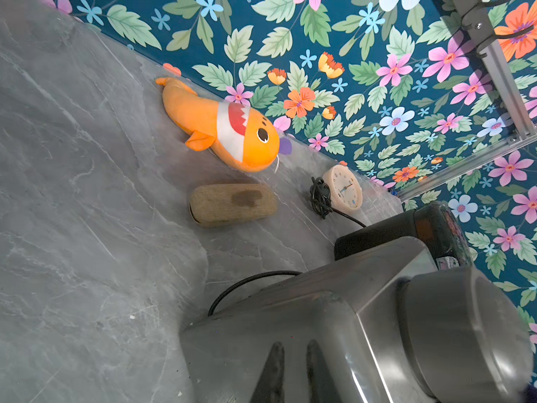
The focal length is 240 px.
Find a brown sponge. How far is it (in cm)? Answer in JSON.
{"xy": [233, 205], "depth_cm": 39.1}
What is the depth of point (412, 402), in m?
0.14
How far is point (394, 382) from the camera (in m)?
0.13
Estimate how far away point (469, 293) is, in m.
0.13
